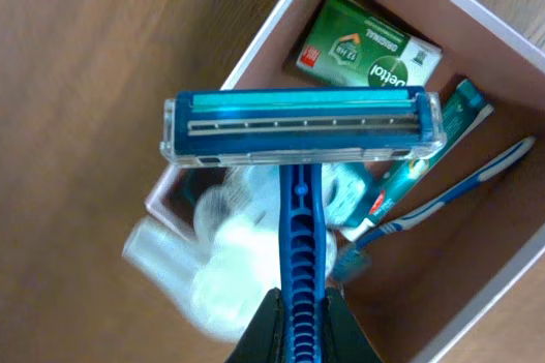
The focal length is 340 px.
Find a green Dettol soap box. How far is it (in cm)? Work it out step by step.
Location: (360, 53)
Opposite edges: (312, 28), (424, 84)
Span in pixels = √((424 - 312)² + (84 - 28)²) = 125 px
Actual span ≈ 8.6 cm
Depth = focal length · actual span / span in pixels = 340 · 8.6 / 125 = 23.4 cm
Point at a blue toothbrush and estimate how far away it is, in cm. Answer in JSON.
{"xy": [353, 262], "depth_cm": 26.9}
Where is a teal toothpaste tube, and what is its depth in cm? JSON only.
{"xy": [465, 110], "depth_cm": 24.6}
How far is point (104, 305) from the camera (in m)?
0.318
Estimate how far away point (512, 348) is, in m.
0.289
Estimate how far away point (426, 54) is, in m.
0.226
